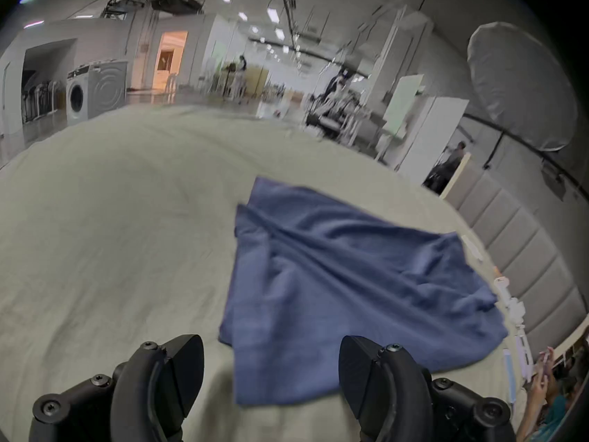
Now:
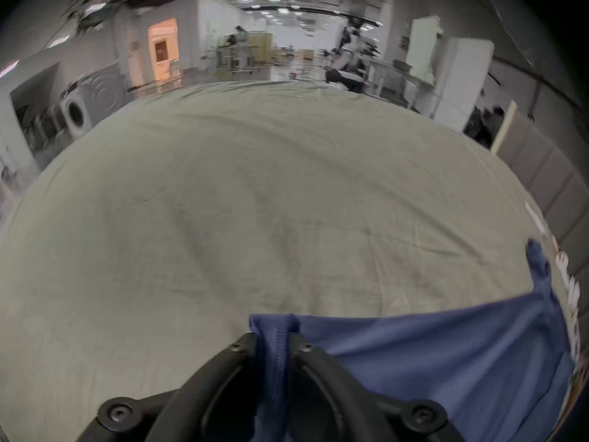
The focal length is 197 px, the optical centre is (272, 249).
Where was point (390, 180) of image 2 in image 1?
[316, 192]
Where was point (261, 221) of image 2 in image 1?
[228, 195]
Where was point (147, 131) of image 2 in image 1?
[154, 132]
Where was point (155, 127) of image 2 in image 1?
[160, 132]
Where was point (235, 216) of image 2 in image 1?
[213, 190]
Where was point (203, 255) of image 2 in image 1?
[193, 203]
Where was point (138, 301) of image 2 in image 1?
[148, 217]
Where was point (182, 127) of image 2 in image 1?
[182, 137]
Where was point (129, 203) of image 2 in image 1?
[144, 172]
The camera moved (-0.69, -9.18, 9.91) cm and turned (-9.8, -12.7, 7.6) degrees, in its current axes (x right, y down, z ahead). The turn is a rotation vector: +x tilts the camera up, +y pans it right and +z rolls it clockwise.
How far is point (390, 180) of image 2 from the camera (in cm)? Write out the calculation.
Match in image 1: (316, 192)
Lens distortion: too large to triangulate
Depth by eye ≈ 20.0 cm
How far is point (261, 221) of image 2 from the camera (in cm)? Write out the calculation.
Match in image 1: (228, 195)
Lens distortion: small
Without the rotation = (228, 195) rotated by (9.8, 12.7, -7.6) degrees = (262, 163)
Parallax in y = 163 - 221 = -58 px
Pixels from centre = 163 - 249 = -86 px
Depth = (focal length * move down - pixels from centre * move ahead) / parallax = (197 * (-9.18) - (-86) * 9.91) / (-58) = (-1808.46 - (-852.26)) / (-58) = -956.2 / (-58) = 16.5 cm
